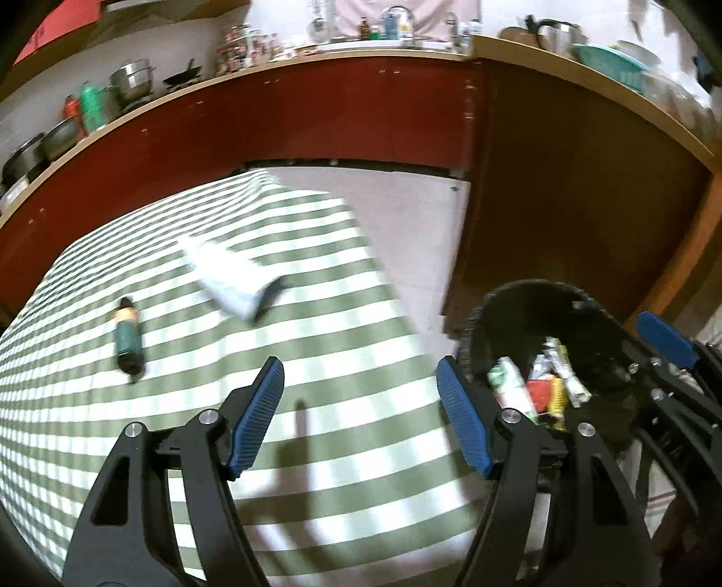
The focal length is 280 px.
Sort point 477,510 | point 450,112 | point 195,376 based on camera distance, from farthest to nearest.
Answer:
point 450,112 > point 195,376 > point 477,510

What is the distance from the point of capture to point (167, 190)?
1.147 meters

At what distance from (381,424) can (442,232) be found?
1.155 metres

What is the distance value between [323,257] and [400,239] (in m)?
0.983

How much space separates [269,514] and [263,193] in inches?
11.39

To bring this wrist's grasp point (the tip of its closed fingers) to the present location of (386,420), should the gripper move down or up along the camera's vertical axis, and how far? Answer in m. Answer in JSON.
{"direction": "down", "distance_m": 0.027}

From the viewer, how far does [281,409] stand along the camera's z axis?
0.425 feet

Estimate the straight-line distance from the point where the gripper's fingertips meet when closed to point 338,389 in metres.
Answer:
0.020

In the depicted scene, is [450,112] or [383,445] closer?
[383,445]

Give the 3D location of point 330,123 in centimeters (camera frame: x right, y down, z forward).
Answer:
(-19.2, -100.2, 141.7)

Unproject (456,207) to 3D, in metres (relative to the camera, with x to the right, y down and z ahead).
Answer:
(0.472, -0.431, 1.303)

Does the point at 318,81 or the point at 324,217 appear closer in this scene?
the point at 324,217

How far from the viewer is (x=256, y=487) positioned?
0.101 meters

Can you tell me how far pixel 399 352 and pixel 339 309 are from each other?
4.7 cm

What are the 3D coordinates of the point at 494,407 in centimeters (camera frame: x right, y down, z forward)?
(4.3, 3.7, 7.8)

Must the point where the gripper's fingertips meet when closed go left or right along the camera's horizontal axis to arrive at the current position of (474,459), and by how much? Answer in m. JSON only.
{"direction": "right", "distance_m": 0.033}

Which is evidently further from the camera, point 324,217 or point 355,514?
point 324,217

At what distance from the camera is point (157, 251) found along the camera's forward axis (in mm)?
241

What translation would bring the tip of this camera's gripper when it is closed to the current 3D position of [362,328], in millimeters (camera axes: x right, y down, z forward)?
(0, -14, 31)

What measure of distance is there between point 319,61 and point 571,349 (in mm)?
1657

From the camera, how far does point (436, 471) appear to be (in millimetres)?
107

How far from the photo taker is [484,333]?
0.250 metres

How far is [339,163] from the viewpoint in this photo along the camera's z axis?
167.0 cm

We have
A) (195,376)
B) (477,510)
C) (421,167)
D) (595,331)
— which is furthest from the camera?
(421,167)

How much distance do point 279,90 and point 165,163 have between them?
0.790 m

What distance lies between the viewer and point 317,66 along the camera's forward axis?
3.763 feet

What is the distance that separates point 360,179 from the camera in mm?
1532
